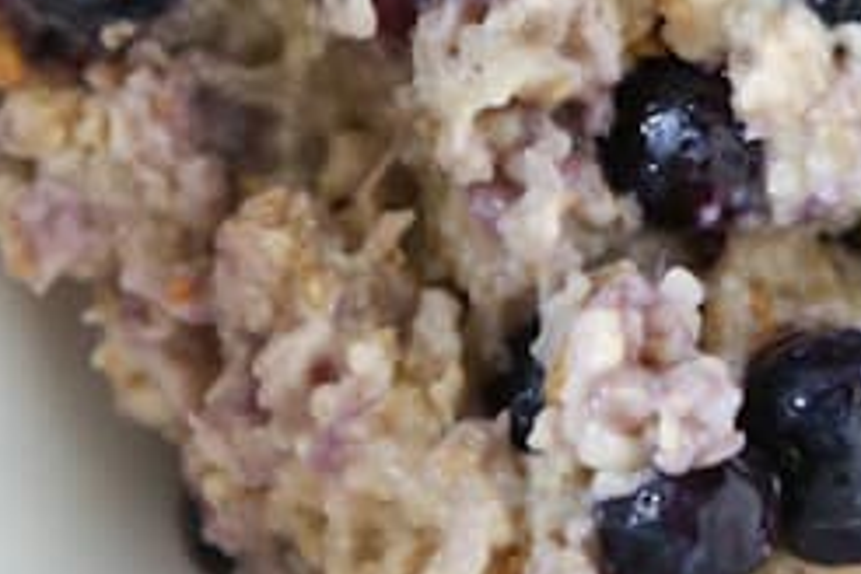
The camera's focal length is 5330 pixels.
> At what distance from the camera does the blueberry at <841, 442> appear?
In camera coordinates, the blueberry at <841, 442> has a depth of 30 cm.
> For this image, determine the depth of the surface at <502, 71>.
In this image, the depth of the surface at <502, 71> is roughly 31 cm.
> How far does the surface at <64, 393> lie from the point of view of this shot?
The surface at <64, 393> sits 33 cm from the camera.
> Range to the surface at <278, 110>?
The surface at <278, 110> has a depth from the camera of 32 cm.
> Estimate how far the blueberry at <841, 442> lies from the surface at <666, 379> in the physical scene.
The 3D distance between the surface at <666, 379> and the blueberry at <841, 442> comes to 1 cm.
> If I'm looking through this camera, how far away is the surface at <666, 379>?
The camera depth at the surface at <666, 379> is 30 cm.
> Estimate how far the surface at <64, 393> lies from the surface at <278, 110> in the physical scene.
The vector from the surface at <278, 110> to the surface at <64, 393> has a length of 2 cm.
